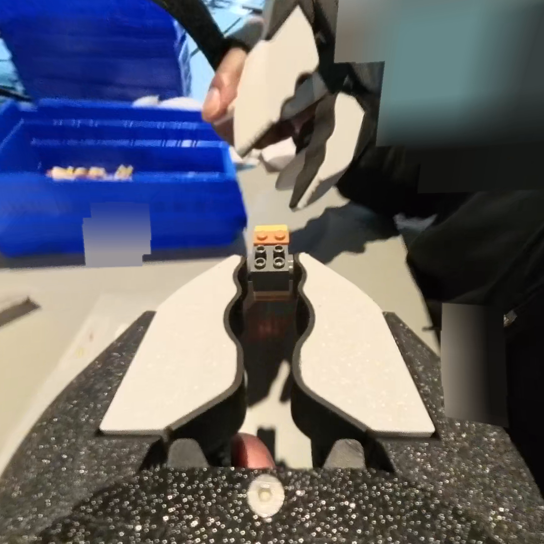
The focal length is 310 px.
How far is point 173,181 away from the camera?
12.81 inches

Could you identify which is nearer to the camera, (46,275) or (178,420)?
(178,420)

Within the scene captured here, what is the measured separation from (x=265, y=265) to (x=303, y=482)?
89mm

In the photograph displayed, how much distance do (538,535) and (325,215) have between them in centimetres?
46.0

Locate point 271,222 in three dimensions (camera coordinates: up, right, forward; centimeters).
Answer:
(7.2, -0.3, 46.0)

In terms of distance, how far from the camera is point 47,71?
566mm

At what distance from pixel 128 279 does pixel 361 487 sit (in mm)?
356

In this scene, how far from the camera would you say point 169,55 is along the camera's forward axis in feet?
1.859

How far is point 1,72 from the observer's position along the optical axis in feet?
9.028

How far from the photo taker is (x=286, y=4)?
6.53 inches

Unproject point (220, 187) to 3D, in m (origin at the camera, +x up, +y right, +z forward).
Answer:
(0.091, -0.057, 0.342)

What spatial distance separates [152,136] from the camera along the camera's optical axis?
48.2 centimetres

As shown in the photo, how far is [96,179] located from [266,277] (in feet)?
0.865

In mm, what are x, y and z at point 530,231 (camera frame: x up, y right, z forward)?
(35, 222, 271)

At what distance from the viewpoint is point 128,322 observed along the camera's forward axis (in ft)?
1.019

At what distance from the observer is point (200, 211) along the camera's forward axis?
363 millimetres

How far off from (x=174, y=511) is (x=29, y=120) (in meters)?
0.562

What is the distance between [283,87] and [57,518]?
17.6 cm

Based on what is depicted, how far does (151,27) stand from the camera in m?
0.538
